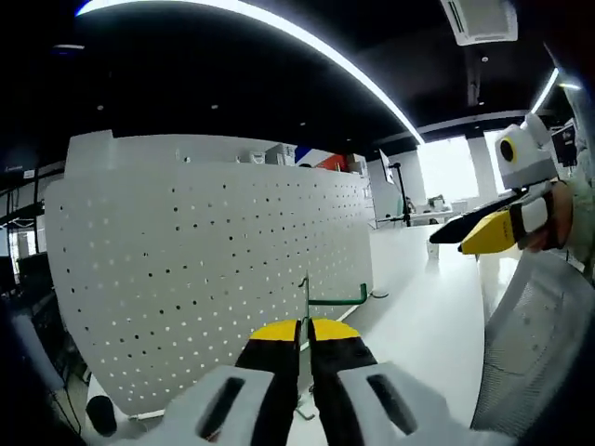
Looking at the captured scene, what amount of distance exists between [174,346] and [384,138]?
5360 mm

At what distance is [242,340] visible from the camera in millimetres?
270

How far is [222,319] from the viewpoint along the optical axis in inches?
9.97

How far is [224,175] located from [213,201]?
0.145ft

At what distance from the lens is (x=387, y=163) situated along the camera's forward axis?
209.7 cm

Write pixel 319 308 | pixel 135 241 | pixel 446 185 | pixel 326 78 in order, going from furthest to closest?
pixel 446 185
pixel 326 78
pixel 319 308
pixel 135 241

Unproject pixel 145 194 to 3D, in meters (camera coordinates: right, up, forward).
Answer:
(-0.198, 0.042, 0.191)

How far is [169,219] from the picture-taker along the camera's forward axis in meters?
0.215

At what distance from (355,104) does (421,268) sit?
3.242m

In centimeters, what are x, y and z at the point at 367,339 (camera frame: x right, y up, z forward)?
(14.0, -23.5, 34.6)

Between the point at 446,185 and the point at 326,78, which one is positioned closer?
the point at 326,78

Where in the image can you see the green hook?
[337,302]

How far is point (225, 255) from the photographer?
26.8 cm

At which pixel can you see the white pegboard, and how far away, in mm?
(214, 279), 253 mm

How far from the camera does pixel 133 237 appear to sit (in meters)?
0.178

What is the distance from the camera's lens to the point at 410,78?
2.046m

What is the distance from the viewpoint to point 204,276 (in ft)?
0.800

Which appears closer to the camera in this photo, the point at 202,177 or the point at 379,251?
the point at 202,177

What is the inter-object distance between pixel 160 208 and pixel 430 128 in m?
5.497
